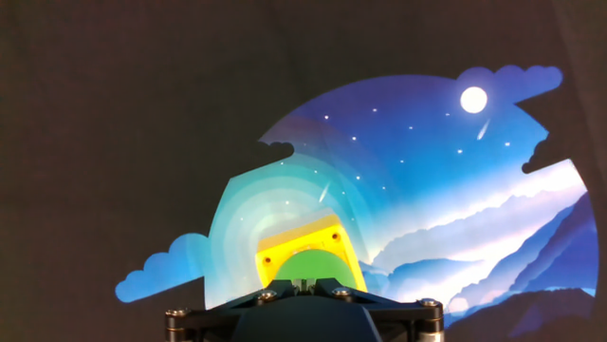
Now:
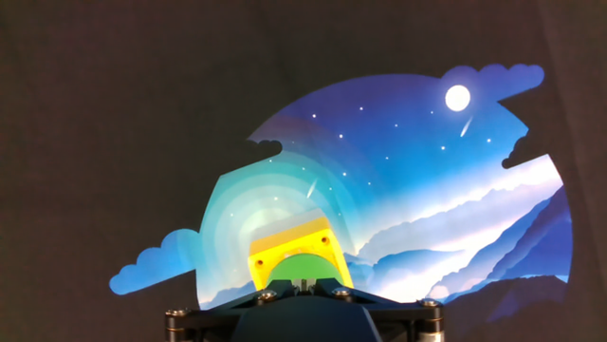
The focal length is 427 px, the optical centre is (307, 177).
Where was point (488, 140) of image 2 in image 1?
[507, 143]
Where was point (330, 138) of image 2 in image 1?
[343, 140]
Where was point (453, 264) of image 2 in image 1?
[473, 275]
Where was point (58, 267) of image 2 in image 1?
[64, 271]
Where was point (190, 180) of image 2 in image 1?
[199, 182]
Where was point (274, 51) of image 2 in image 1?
[286, 53]
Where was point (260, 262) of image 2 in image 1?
[268, 260]
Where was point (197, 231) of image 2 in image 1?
[206, 235]
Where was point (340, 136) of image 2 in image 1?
[354, 138]
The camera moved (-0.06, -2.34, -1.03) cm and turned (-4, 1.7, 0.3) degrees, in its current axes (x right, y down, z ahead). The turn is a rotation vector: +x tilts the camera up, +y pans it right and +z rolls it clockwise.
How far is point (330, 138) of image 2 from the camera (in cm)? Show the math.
In image 1: (343, 140)
Lens distortion: small
With the camera's turn undone = (343, 140) rotated by (4, -1.7, -0.3) degrees = (330, 110)
Shift in y = 110 − 138 = -28 px
Pixels from centre = 110 − 177 = -67 px
Depth = (focal length × move down − pixels from centre × move ahead) ÷ shift = (427 × (-2.34) − (-67) × (-1.03)) ÷ (-28) = (-999.18 − 69.01) ÷ (-28) = -1068.19 ÷ (-28) = 38.1 cm
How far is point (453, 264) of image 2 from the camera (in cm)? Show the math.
In image 1: (473, 275)
Lens distortion: small
With the camera's turn undone = (473, 275) rotated by (4, -1.7, -0.3) degrees = (457, 242)
Shift in y = 242 − 264 = -22 px
Pixels from centre = 242 − 177 = 65 px
Depth = (focal length × move down − pixels from centre × move ahead) ÷ shift = (427 × (-2.34) − 65 × (-1.03)) ÷ (-22) = (-999.18 − (-66.95)) ÷ (-22) = -932.23 ÷ (-22) = 42.4 cm
